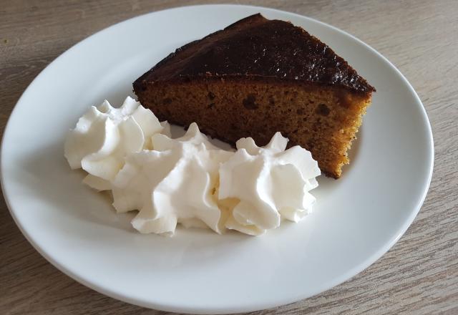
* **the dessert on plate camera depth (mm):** 346
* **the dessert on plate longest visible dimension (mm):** 110
